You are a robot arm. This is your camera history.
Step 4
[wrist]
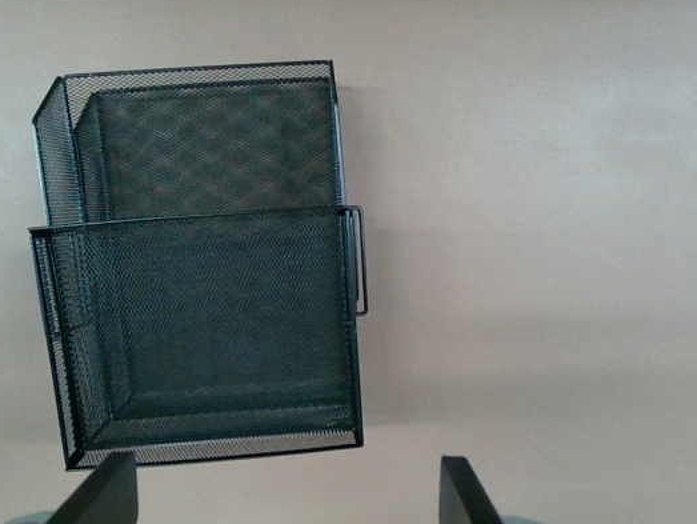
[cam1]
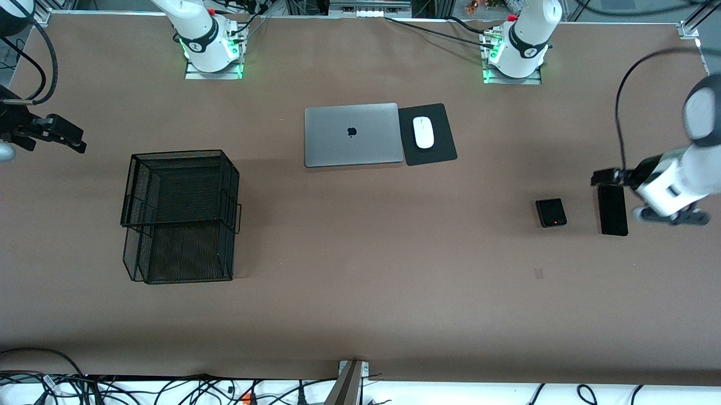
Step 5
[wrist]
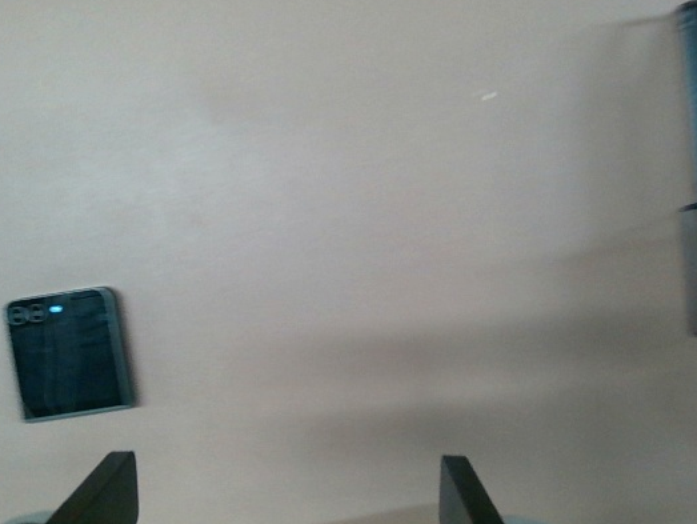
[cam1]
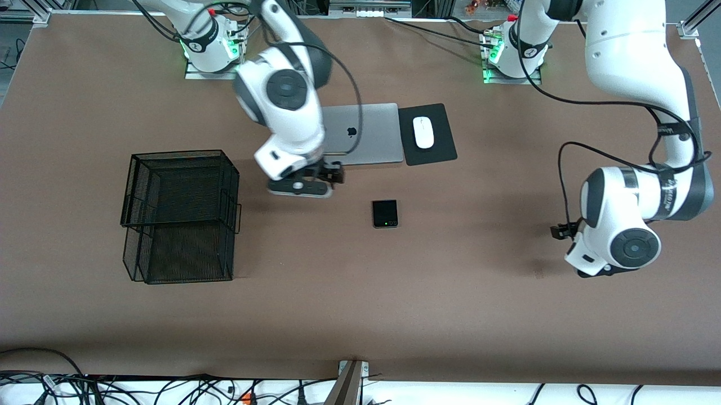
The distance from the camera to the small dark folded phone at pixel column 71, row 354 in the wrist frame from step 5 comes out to 34.4 centimetres.
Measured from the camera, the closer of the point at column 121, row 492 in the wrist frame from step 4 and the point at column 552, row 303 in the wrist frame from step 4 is the point at column 121, row 492 in the wrist frame from step 4.
